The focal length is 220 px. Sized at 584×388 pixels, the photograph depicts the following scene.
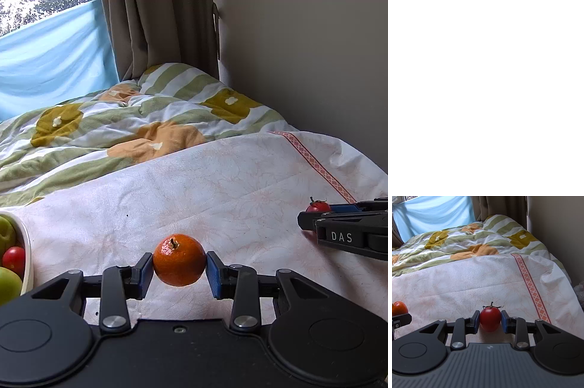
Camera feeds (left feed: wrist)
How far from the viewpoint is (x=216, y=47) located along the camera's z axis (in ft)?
3.71

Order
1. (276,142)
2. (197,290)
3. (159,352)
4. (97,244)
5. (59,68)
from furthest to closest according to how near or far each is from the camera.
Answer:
1. (59,68)
2. (276,142)
3. (97,244)
4. (197,290)
5. (159,352)

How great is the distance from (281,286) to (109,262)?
16.3 cm

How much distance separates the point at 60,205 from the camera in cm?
24.7

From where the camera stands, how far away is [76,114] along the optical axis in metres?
0.72

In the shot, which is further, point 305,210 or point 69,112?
point 69,112

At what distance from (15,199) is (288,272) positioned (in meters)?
0.74

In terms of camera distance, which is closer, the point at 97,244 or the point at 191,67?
the point at 97,244

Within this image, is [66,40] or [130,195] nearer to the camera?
[130,195]

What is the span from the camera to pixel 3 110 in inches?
37.17

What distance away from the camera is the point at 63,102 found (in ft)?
3.22

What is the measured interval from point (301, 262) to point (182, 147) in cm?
49.3

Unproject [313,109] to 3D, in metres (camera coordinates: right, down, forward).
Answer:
(0.489, -0.349, 0.771)

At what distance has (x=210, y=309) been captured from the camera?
16.4 centimetres

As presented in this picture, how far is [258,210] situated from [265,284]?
148mm

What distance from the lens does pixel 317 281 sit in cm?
17.4

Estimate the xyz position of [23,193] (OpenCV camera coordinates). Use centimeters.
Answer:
(-52.4, -0.9, 54.0)

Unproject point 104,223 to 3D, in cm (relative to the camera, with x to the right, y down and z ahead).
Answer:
(-9.6, 3.1, 22.7)

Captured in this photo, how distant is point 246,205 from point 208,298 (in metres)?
0.11

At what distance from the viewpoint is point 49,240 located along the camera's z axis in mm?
209

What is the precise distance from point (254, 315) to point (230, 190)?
7.92 inches

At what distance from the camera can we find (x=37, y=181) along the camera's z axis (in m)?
0.56

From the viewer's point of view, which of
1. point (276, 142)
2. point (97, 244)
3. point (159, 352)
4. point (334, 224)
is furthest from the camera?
point (276, 142)
